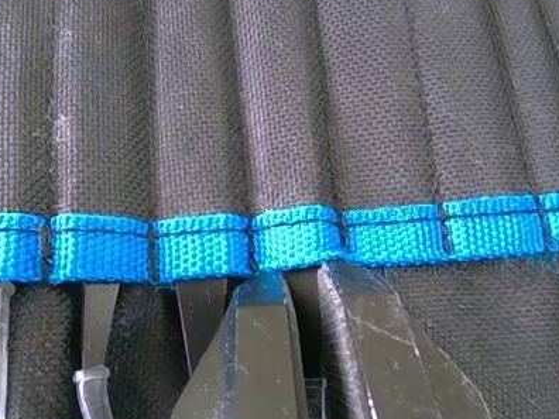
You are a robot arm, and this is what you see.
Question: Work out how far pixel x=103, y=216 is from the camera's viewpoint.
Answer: Roughly 9.5 centimeters.

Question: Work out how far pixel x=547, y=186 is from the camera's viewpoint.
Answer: Roughly 11.1 centimeters.

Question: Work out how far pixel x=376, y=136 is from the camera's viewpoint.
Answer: Roughly 11.0 centimeters.

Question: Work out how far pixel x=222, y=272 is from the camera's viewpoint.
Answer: Roughly 9.4 centimeters.

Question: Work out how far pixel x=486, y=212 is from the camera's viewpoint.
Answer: Roughly 10.5 centimeters.

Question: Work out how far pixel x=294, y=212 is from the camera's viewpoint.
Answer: Roughly 10.1 centimeters.

